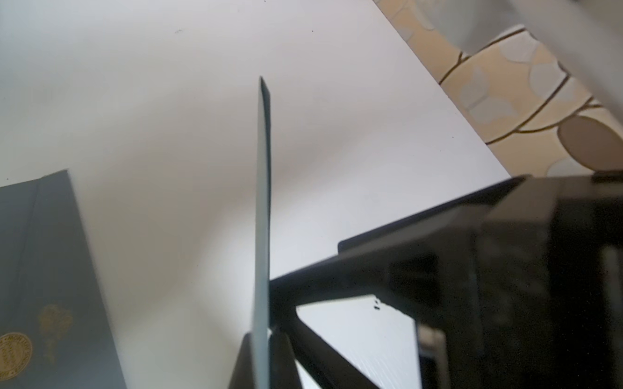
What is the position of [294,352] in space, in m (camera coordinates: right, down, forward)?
(-0.006, 0.044, 0.097)

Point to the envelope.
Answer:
(263, 208)

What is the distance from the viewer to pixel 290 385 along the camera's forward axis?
0.244 feet

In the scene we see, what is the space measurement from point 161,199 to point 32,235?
9.3 cm

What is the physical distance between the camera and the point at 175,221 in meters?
0.255

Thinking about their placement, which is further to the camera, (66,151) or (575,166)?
(575,166)

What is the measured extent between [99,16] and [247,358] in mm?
365

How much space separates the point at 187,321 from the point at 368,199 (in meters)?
0.224

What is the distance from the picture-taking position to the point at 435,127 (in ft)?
1.586

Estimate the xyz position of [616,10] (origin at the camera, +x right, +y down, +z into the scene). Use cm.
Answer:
(6.2, -3.6, 7.2)

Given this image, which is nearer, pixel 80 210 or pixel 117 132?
pixel 80 210

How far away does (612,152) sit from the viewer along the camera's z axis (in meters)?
0.502

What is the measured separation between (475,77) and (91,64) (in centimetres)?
58.0

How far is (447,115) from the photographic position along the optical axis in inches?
20.07

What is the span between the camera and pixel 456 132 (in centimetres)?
50.2

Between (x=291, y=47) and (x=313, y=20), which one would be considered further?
(x=313, y=20)

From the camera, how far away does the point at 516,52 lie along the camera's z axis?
0.522 m

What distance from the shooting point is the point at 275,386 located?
0.074 m
